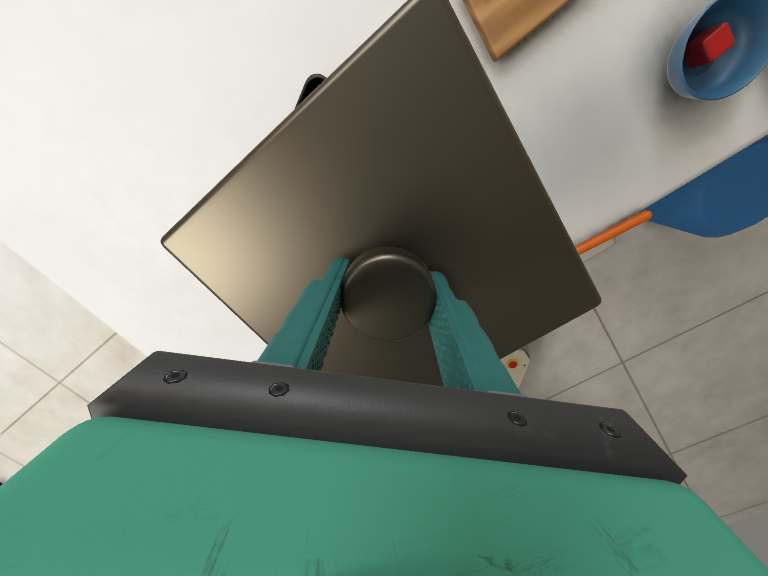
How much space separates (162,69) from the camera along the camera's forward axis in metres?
0.396

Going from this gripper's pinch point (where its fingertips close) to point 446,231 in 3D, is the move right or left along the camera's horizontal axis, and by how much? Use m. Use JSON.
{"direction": "right", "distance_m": 0.039}

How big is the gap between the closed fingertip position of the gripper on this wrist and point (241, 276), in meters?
0.104

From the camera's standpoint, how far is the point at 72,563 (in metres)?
0.037

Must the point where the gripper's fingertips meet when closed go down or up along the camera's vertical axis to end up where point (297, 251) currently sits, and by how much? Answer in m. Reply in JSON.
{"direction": "up", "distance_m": 0.020}

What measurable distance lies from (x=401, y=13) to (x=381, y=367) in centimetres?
22.5

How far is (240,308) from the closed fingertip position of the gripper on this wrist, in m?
0.112

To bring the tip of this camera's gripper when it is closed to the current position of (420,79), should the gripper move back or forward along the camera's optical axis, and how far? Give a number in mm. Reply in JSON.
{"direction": "back", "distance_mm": 47}

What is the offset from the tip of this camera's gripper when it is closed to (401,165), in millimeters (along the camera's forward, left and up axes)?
(-30, -9, 70)

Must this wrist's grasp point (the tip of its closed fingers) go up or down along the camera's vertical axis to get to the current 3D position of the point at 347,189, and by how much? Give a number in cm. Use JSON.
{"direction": "up", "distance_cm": 5.7}

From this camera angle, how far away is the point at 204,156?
0.438 m

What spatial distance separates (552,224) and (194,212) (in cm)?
23.5

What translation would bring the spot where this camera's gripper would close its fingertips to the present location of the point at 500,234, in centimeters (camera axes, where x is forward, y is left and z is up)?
(-1.4, -7.5, 3.0)

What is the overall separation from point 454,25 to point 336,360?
0.225 m

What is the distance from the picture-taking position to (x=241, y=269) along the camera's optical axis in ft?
0.677

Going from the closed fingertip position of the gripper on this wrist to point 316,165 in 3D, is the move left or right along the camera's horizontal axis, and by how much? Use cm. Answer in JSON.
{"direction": "left", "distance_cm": 4.4}

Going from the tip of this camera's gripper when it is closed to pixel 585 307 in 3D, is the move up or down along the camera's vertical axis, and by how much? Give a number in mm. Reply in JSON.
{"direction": "down", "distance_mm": 20}

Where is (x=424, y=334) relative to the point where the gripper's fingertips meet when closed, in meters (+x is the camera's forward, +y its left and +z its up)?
(0.017, -0.029, -0.041)

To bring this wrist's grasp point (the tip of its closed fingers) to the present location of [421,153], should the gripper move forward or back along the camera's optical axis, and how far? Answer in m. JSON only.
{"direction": "back", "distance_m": 0.032}

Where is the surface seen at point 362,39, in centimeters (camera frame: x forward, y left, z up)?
(38.1, 2.8, 32.4)
